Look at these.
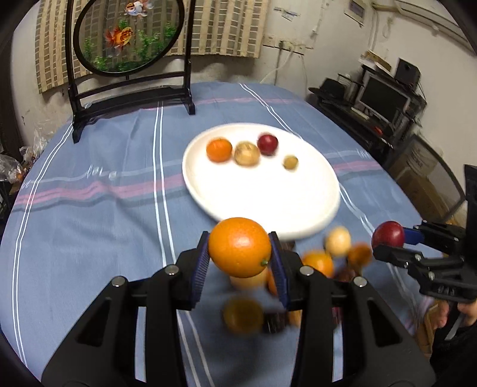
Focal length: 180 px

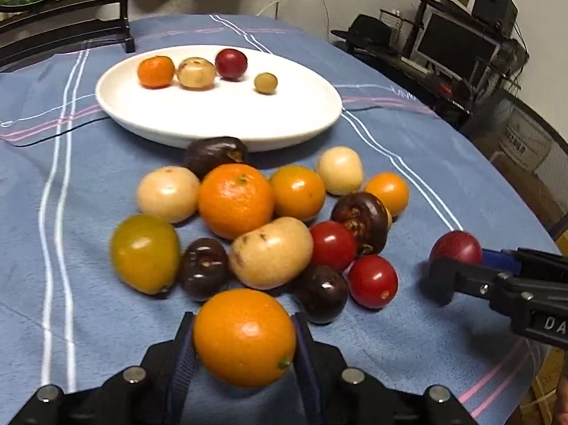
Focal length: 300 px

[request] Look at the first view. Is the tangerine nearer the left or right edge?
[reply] right
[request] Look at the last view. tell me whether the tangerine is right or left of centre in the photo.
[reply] left
